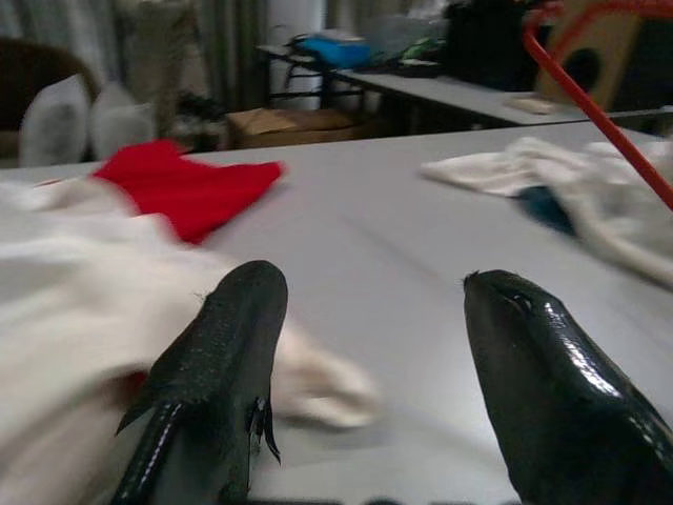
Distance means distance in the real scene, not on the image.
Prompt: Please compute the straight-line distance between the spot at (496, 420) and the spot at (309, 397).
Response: about 13.5 centimetres

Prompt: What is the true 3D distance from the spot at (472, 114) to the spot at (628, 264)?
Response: about 66.6 centimetres

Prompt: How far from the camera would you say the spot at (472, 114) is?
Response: about 95.6 centimetres

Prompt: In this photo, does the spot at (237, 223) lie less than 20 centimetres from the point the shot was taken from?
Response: no

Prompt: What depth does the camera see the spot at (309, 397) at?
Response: about 20.7 centimetres

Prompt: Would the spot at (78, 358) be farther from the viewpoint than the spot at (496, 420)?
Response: yes

